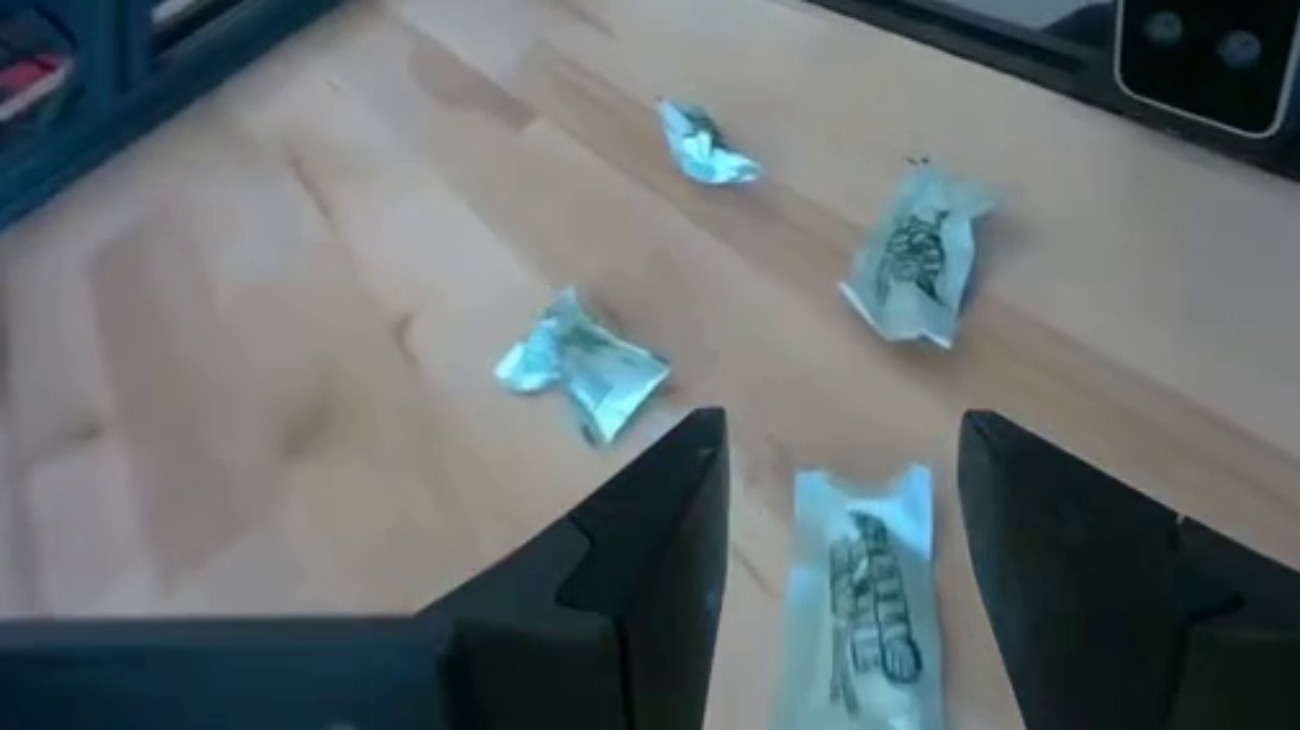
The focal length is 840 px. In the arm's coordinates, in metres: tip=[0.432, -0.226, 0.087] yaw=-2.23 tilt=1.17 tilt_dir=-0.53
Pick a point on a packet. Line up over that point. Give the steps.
Packet: pixel (869, 587)
Going straight down, the gripper lands at: (933, 641)
Error right in the picture ≈ -0.010 m
Error up in the picture ≈ 0.010 m
Picture right, in the arm's axes = (cos(yaw), sin(yaw)) = (cos(-2.23), sin(-2.23)) = (-0.612, -0.790)
Picture up, in the arm's axes = (-sin(yaw), cos(yaw)) = (0.790, -0.612)
Move = error right × picture right + error up × picture up = -0.010 × (-0.612, -0.790) + 0.010 × (0.790, -0.612) = (0.014, 0.002) m
Goal = tip + move = (0.432, -0.226) + (0.014, 0.002) = (0.446, -0.224) m
Distance to move = √(0.014² + 0.002²) = 0.014 m
Already lined up (within 0.02 m)? 0.014 < 0.02, so yes
